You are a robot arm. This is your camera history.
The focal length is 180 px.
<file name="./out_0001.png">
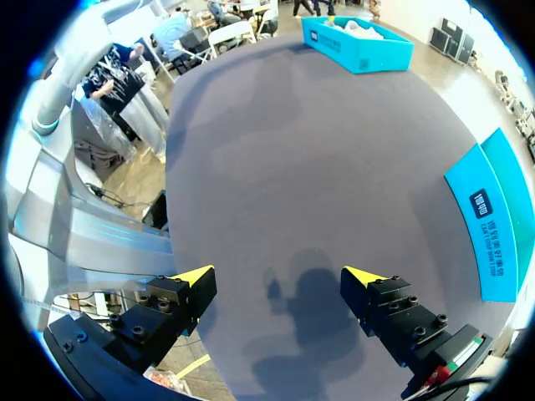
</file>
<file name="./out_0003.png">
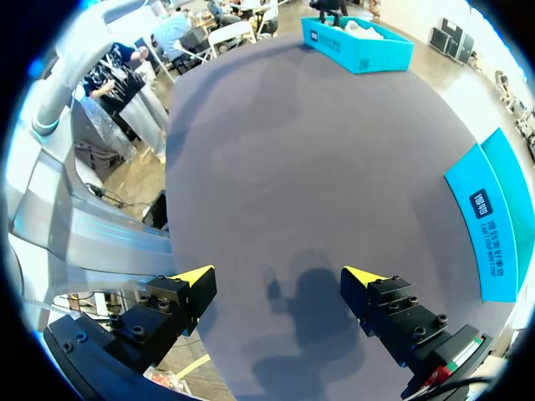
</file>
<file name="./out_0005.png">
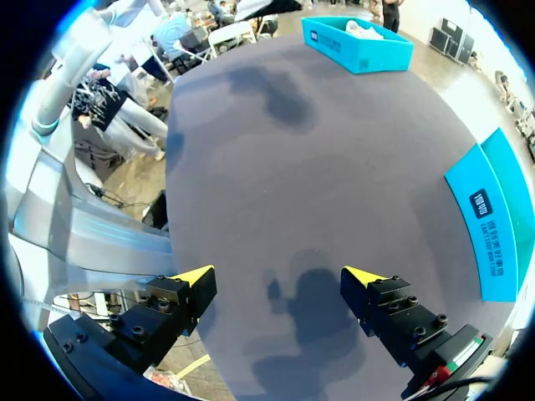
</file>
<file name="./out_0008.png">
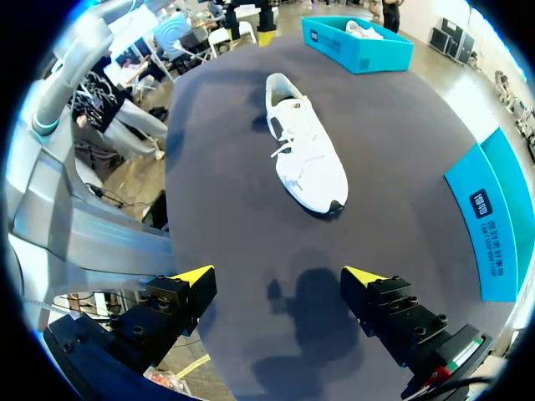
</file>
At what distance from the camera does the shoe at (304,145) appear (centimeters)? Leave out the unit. 27.0
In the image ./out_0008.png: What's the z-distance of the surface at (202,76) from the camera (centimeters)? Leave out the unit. 57.5
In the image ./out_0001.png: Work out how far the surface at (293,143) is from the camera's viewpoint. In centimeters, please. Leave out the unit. 36.2
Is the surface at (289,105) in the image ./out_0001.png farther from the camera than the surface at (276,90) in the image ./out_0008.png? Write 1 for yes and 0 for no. 1
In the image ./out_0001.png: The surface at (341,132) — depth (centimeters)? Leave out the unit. 35.1
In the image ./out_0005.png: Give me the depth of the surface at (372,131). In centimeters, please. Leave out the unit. 33.9
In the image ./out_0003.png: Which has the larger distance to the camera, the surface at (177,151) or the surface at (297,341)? surface at (177,151)
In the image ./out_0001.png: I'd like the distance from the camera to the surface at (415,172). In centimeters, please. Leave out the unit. 29.3
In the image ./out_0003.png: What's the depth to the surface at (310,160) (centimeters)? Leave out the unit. 34.2
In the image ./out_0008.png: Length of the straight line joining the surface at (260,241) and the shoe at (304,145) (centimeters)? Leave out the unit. 18.1
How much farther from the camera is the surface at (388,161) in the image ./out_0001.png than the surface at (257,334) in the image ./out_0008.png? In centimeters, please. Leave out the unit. 5.5
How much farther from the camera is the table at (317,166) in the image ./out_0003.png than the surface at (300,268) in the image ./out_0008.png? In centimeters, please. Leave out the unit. 5.2
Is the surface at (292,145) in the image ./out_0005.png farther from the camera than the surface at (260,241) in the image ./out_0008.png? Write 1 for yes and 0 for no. 1
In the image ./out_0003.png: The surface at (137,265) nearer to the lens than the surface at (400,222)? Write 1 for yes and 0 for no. 0
